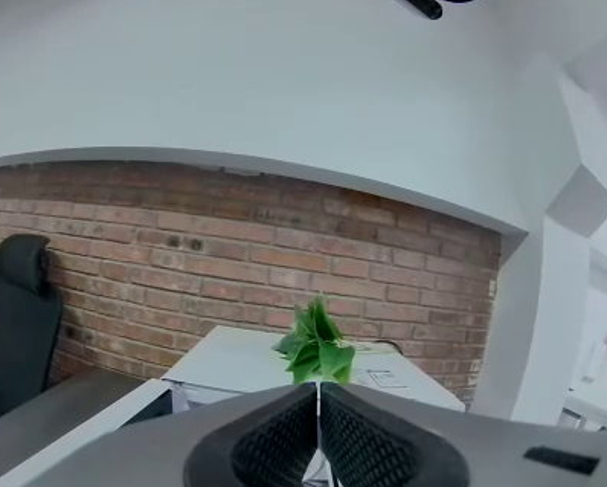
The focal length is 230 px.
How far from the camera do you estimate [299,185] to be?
2.190 feet

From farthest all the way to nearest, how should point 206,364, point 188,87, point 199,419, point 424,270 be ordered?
point 424,270 → point 188,87 → point 206,364 → point 199,419

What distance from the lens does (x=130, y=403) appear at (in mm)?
181

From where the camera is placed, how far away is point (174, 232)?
626 millimetres

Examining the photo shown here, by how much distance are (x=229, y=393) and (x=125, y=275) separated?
57.4 centimetres

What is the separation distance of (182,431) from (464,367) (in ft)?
3.105

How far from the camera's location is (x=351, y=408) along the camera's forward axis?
74 mm

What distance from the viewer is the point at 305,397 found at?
0.284 feet

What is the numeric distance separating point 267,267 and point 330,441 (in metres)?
0.566

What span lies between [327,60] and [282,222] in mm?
491

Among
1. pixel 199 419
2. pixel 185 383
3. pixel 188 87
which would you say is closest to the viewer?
pixel 199 419

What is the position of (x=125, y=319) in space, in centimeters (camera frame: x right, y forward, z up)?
(-54.4, 58.1, -21.6)

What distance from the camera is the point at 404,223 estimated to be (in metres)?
0.688

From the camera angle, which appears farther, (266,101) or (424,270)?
(424,270)

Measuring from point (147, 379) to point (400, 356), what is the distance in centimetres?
72.6

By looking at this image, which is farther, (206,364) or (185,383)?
(206,364)

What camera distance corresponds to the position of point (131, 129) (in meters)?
0.516

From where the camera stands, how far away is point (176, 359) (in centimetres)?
57.8

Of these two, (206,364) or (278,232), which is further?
(278,232)

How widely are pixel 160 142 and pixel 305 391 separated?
0.644 meters

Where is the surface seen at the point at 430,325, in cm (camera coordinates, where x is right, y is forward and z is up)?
(42.0, 65.9, -26.5)

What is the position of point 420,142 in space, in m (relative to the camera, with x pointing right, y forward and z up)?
(0.316, 0.575, 0.286)

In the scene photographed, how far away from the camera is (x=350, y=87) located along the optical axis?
1.891ft
